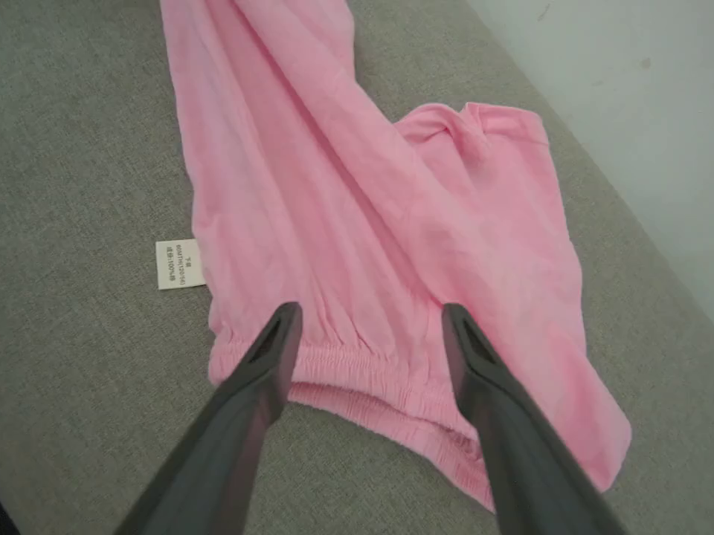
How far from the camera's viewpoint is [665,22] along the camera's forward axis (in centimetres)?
31.4

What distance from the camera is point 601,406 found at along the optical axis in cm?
21.4

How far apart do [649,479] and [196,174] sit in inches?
13.90

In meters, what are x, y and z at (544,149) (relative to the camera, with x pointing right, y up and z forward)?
(0.144, 0.091, 0.273)

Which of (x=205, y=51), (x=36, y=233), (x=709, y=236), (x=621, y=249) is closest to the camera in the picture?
(x=36, y=233)

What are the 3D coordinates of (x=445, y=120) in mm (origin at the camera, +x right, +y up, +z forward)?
(62, 103, 251)

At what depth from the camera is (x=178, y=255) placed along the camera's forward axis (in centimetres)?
19.8

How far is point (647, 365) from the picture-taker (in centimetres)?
26.6

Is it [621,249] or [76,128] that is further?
[621,249]

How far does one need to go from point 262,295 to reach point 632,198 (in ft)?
1.496

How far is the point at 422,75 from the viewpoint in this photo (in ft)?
0.948

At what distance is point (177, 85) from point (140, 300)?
0.125 m

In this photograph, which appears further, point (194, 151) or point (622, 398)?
point (622, 398)

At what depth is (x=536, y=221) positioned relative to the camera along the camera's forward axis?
0.859ft

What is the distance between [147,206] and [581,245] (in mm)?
305

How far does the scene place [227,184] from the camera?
205 millimetres

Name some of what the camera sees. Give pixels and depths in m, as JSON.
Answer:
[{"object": "waistband", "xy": [376, 371], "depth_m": 0.194}]

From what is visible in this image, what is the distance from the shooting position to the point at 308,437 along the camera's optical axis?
19.1 cm
